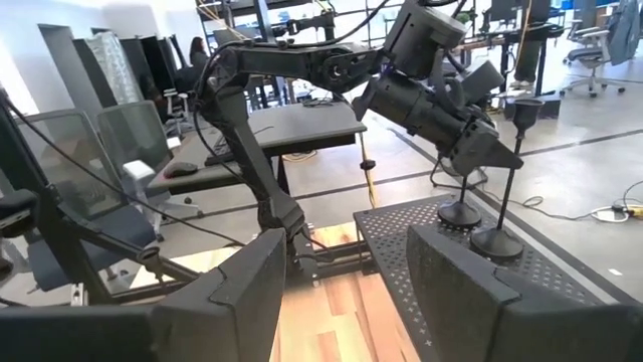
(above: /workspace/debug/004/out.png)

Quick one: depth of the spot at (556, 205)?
2.20 m
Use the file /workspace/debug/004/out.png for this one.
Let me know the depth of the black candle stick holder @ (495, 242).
0.45 m
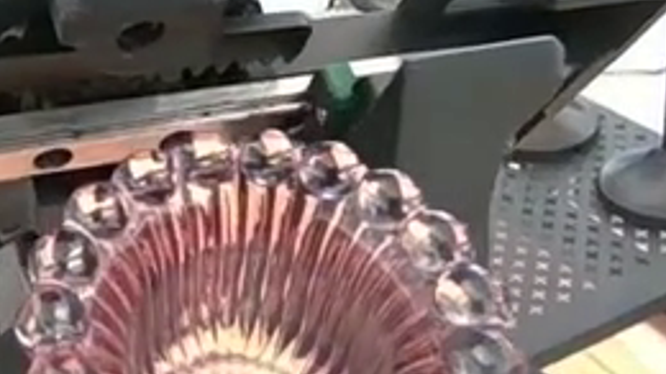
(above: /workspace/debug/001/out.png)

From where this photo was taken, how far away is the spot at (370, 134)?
0.13 m
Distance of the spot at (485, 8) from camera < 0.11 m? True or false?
False
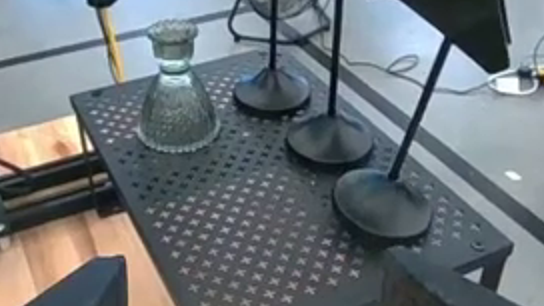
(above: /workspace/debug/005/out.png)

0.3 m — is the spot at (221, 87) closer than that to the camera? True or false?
False
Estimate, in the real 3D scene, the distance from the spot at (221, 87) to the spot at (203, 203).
0.16 m
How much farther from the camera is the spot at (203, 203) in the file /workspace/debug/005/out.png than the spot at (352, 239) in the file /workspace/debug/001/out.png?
0.39 m
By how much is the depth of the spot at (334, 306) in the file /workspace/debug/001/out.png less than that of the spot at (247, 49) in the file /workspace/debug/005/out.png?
2.67 m
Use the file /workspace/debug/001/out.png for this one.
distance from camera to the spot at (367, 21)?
0.14 m
